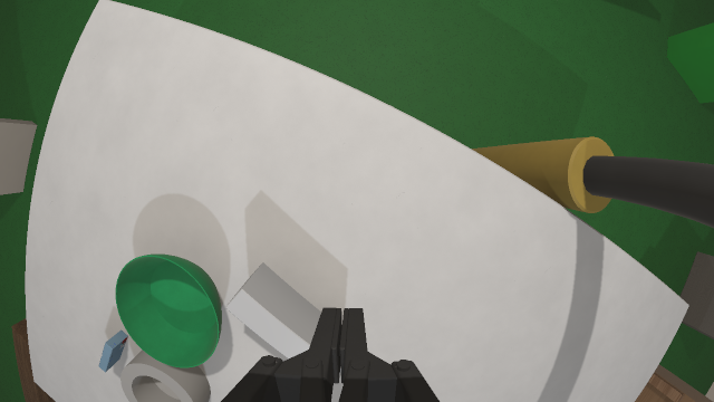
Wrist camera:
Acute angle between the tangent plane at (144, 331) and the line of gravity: 17 deg
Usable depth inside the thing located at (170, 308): 0.05 m
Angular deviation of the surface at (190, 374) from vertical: 0 deg
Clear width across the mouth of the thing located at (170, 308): 0.12 m
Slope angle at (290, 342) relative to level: 0 deg
